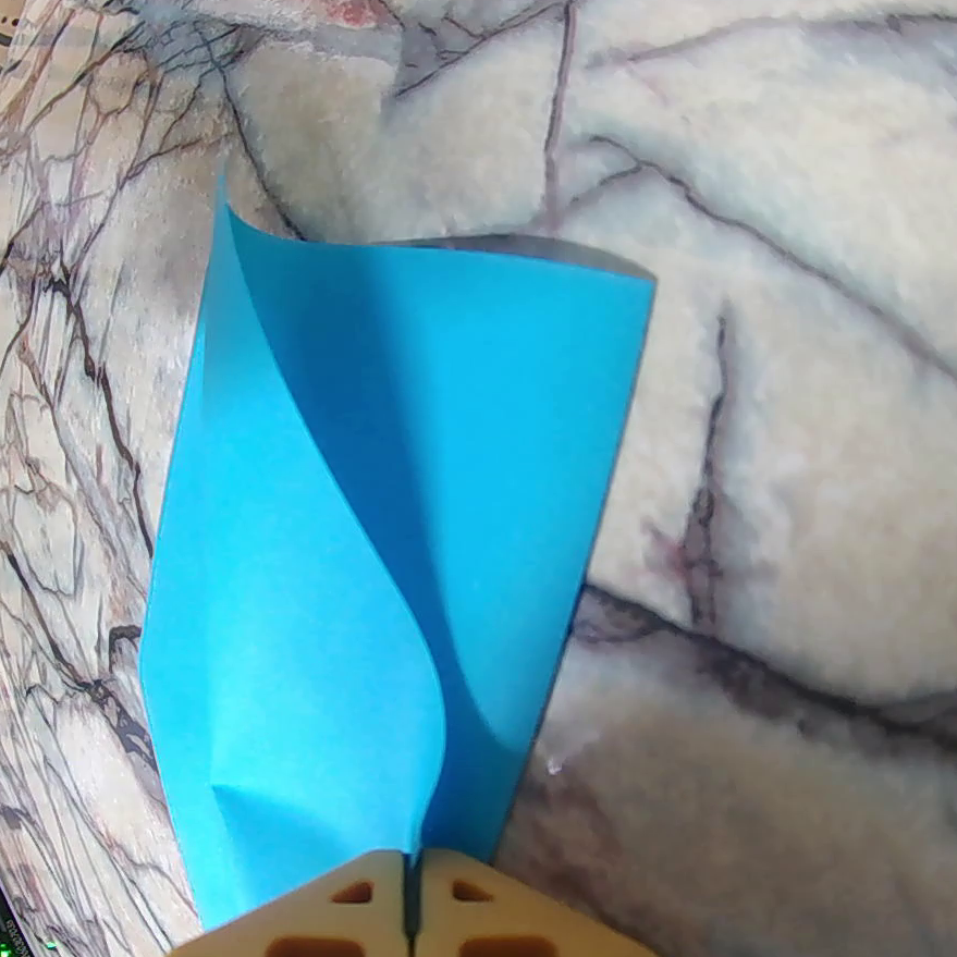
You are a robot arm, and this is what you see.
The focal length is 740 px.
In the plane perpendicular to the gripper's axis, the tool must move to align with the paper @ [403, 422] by 4mm left and 52mm up.
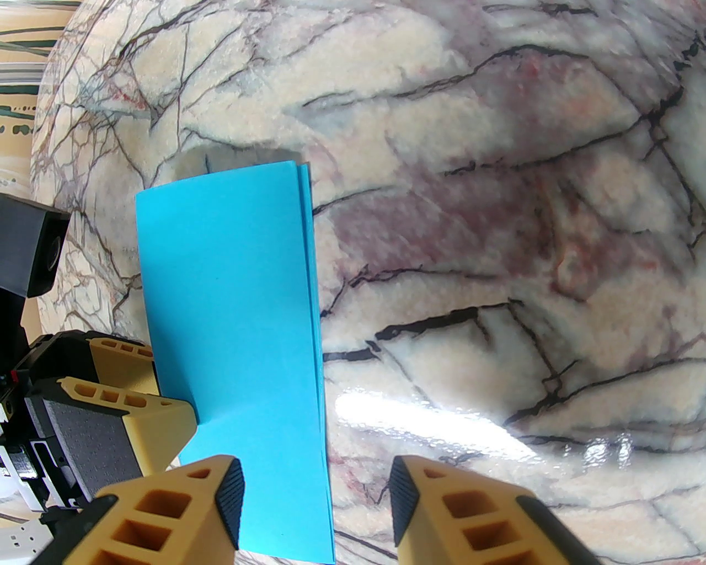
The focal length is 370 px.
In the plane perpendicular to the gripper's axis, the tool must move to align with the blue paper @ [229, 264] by 37mm left and 28mm up.
